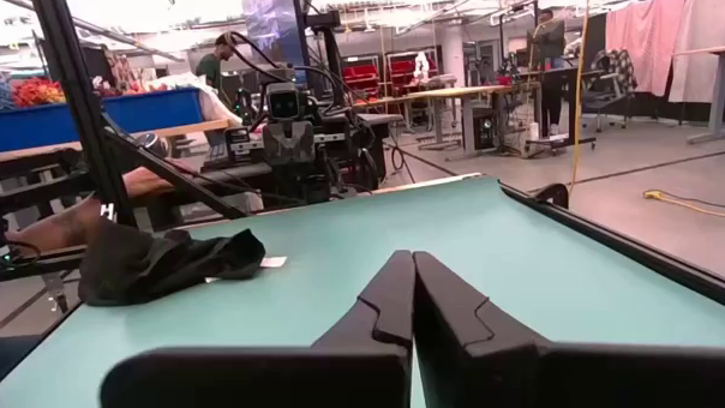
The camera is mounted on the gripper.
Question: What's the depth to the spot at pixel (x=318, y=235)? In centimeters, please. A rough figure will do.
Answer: 73 centimeters

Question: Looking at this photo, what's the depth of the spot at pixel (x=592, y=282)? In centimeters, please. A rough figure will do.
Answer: 47 centimeters

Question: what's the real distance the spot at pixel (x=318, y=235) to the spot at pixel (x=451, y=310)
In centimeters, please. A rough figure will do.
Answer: 67 centimeters

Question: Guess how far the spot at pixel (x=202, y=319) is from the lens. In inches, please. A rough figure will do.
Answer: 20 inches

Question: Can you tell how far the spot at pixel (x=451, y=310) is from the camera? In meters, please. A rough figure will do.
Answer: 0.07 meters

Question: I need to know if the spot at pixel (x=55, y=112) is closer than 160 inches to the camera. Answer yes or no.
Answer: Yes

